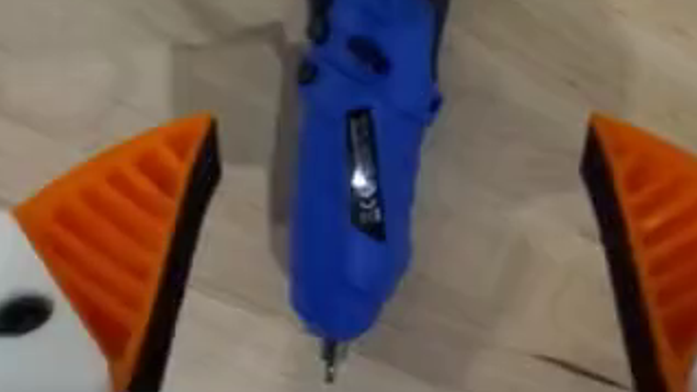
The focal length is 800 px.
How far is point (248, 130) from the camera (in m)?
0.318
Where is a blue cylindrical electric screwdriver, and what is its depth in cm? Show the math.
Position in the image: (371, 82)
Edges: (300, 72), (438, 82)
Span in pixels = sqrt((438 - 300)**2 + (82 - 72)**2) = 138 px
Real span ~ 4.9 cm
Distance = focal length * real span / span in pixels = 800 * 4.9 / 138 = 28.4 cm
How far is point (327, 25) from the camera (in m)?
0.278
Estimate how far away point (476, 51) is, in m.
0.324
